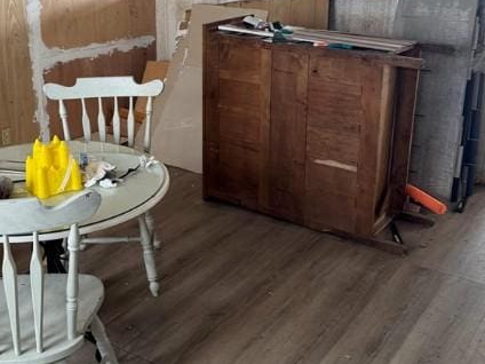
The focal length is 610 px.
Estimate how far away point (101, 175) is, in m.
2.258
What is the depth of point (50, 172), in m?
2.092
